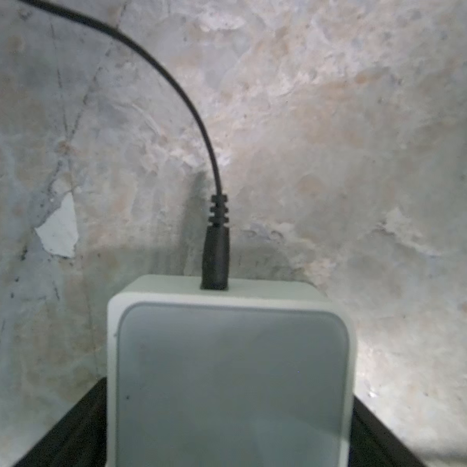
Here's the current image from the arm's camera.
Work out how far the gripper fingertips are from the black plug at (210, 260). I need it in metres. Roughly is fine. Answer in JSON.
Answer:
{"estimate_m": 0.05}
